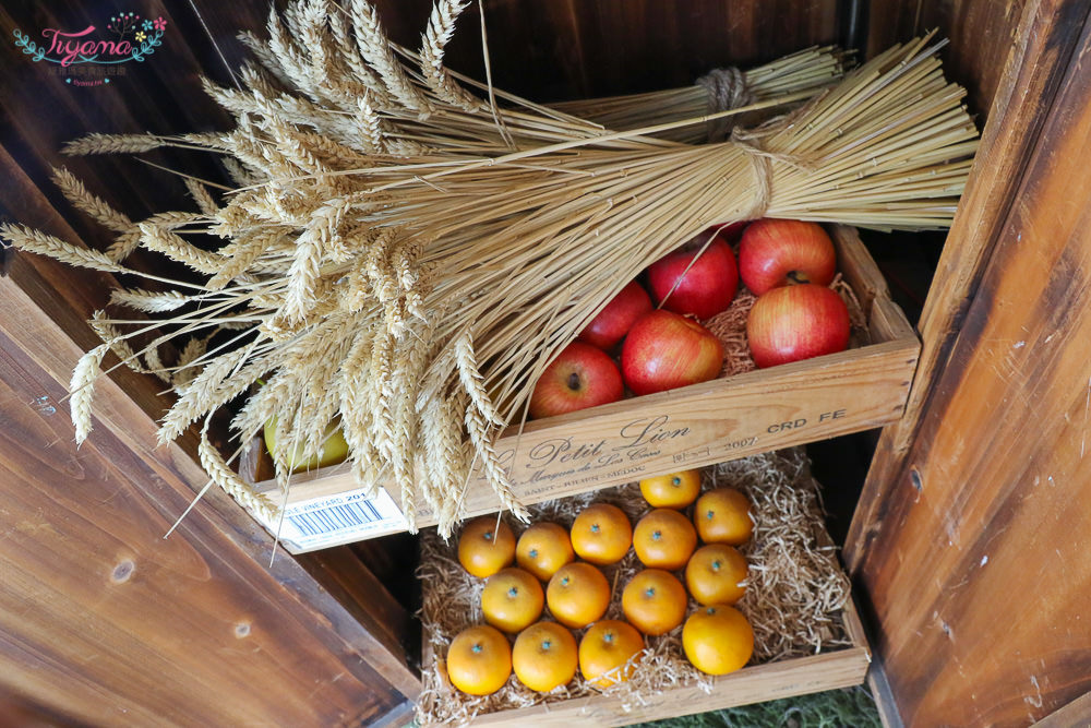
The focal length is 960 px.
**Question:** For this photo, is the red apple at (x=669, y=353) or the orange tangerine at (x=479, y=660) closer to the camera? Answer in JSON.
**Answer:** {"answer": "red apple"}

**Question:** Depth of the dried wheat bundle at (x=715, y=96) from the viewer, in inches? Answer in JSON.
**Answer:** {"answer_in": 31.0}

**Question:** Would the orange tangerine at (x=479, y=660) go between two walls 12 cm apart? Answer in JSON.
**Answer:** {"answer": true}

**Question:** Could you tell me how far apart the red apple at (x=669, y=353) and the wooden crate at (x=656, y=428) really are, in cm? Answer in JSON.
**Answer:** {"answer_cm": 5.9}

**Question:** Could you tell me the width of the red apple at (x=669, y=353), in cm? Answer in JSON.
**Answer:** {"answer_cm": 7.6}

